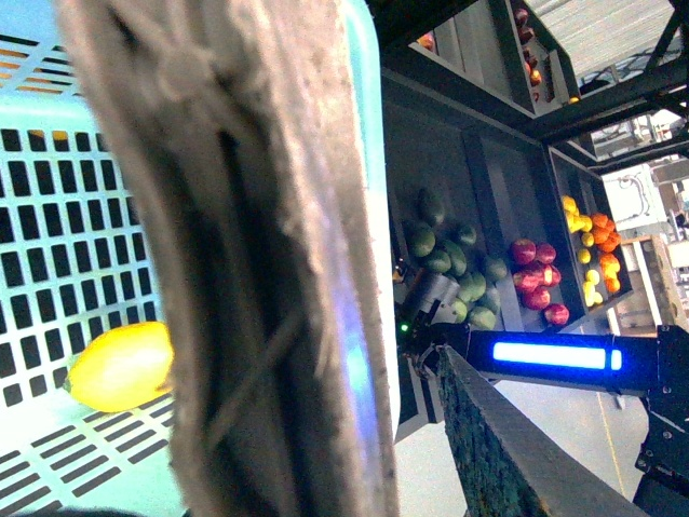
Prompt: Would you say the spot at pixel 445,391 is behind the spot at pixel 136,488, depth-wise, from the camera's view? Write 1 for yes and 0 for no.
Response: 0

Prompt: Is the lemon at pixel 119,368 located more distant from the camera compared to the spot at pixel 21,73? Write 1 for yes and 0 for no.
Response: 1

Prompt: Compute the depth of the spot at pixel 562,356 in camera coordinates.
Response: 38 centimeters

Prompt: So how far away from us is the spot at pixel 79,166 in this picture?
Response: 30 centimeters

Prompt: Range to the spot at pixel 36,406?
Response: 28 centimeters

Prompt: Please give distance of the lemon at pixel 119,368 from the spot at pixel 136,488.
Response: 8 centimeters

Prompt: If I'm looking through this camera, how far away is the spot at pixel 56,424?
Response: 29 centimeters

